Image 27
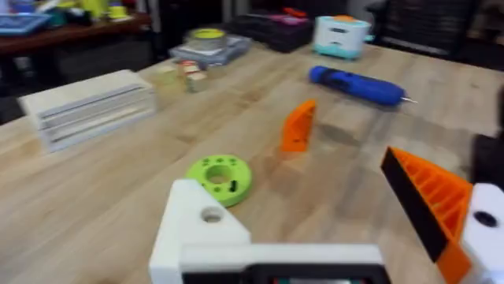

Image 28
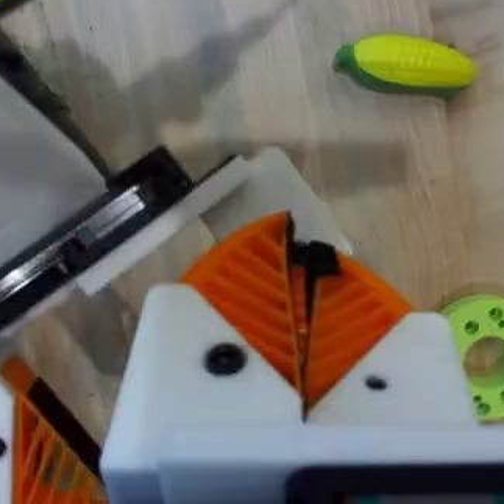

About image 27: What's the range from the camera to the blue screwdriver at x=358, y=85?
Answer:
~59.0 cm.
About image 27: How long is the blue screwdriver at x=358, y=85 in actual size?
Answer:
~22.5 cm.
